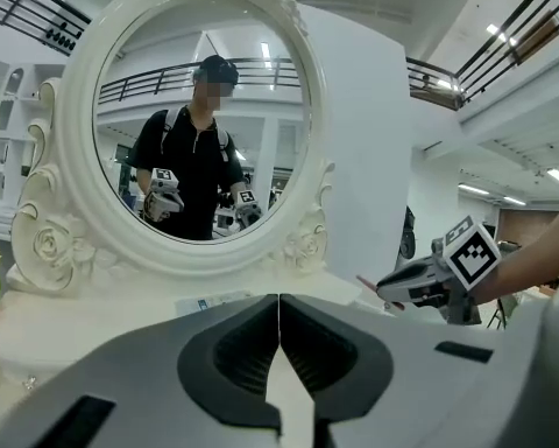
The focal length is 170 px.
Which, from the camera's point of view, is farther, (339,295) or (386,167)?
(386,167)

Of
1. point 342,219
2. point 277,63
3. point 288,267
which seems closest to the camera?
point 288,267

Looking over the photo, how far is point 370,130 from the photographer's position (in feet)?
1.830

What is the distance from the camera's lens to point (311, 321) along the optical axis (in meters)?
0.079

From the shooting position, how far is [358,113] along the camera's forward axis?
52.5 centimetres

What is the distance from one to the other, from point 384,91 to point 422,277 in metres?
0.761

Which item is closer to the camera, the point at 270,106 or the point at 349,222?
the point at 349,222

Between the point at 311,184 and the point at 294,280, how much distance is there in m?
0.247

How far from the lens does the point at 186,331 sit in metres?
0.067

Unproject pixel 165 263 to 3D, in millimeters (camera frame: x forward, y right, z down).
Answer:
(250, -180, 65)

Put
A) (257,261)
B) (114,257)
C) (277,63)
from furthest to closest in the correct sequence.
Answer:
(277,63) → (257,261) → (114,257)

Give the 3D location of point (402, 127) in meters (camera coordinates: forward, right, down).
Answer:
(0.627, 0.553, -0.420)

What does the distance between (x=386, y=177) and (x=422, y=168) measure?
3.504 meters

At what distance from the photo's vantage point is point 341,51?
0.465 meters

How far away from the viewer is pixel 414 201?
303.2cm

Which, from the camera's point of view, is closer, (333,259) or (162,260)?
(162,260)

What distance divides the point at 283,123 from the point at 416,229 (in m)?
3.330

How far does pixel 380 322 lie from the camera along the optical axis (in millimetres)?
71

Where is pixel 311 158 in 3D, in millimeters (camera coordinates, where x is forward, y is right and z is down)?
(420, 81, -165)

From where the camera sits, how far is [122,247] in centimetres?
20.7

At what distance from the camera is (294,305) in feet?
0.309

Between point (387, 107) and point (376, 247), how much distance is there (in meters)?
0.586

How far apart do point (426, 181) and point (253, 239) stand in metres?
4.114
